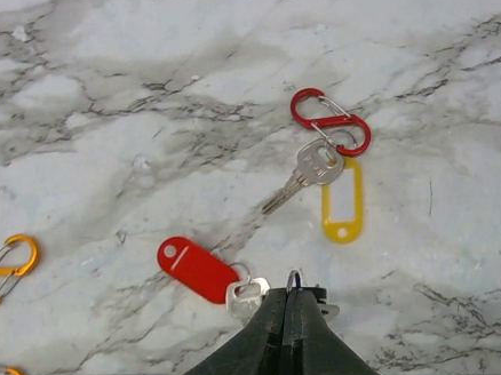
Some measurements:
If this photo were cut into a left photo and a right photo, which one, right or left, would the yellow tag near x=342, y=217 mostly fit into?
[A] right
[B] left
[A]
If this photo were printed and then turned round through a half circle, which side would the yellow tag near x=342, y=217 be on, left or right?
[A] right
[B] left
[B]
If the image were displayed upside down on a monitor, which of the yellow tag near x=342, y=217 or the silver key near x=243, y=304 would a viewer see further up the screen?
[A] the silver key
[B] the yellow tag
[A]
